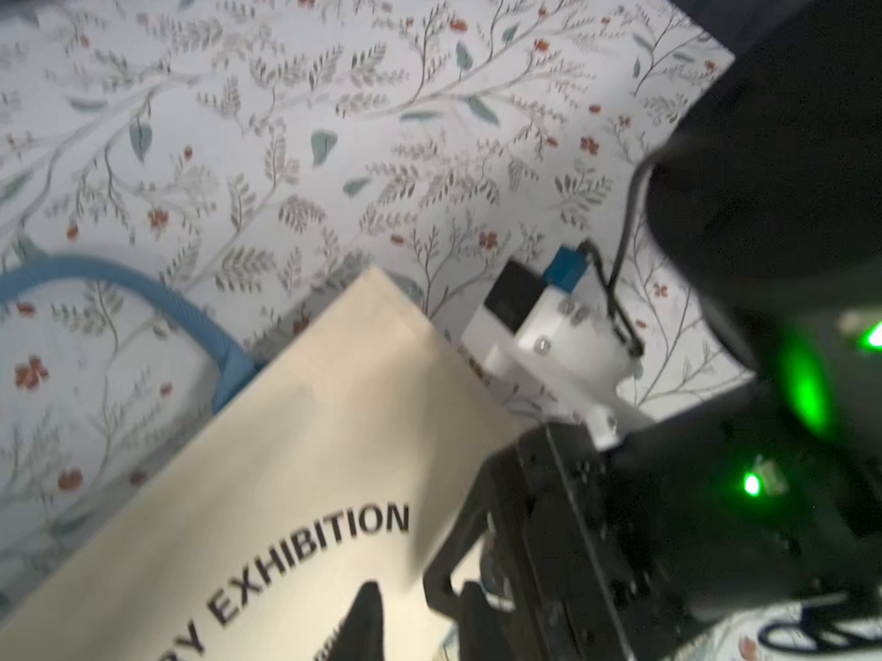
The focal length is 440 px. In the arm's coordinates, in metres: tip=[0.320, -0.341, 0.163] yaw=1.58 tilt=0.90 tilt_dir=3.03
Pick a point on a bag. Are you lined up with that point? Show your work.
Bag: at (169, 643)
Spot straight below the gripper: (374, 580)
Error right in the picture ≈ -0.091 m
Error up in the picture ≈ -0.022 m
Picture right, in the arm's axes = (cos(yaw), sin(yaw)) = (cos(1.58), sin(1.58)) = (-0.009, 1.000)
Picture up, in the arm's axes = (-sin(yaw), cos(yaw)) = (-1.000, -0.009)
Move = error right * picture right + error up * picture up = -0.091 * (-0.009, 1.000) + (-0.022) * (-1.000, -0.009) = (0.023, -0.091) m
Target = tip + move = (0.320, -0.341) + (0.023, -0.091) = (0.343, -0.432) m
Distance to move = sqrt(0.023^2 + (-0.091)^2) = 0.094 m
Lined up (within 0.02 m)? 0.094 >= 0.02, so no
